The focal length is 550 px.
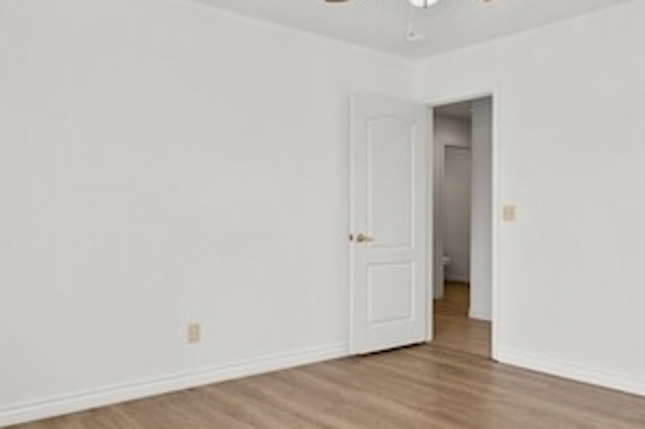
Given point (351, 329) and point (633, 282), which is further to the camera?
point (351, 329)

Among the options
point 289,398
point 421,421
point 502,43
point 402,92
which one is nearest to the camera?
point 421,421

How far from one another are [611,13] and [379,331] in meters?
2.88

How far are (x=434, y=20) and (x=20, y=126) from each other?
257 cm

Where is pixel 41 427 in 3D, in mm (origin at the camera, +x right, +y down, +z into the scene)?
(-1414, 1119, 3167)

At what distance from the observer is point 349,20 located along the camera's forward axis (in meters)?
3.89

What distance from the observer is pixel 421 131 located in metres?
4.70

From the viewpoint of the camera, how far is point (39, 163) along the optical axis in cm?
334

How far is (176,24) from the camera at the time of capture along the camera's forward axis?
374cm

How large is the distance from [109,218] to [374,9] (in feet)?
6.89

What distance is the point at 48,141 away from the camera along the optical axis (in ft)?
11.0

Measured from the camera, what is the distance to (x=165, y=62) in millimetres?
3709

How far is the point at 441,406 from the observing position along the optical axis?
123 inches

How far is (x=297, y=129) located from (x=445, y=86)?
1340 millimetres

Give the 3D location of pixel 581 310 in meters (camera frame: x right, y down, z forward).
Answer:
(1.78, 0.65, 3.49)

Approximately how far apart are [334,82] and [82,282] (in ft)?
7.40

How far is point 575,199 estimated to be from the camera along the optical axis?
3542 mm

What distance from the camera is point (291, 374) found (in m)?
3.93

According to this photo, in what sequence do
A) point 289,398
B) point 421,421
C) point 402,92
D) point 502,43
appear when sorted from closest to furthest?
point 421,421
point 289,398
point 502,43
point 402,92

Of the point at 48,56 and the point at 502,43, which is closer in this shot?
the point at 48,56

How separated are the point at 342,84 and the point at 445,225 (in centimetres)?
465

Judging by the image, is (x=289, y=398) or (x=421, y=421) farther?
(x=289, y=398)

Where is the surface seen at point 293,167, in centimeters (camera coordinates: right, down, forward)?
(-17, -35, 421)
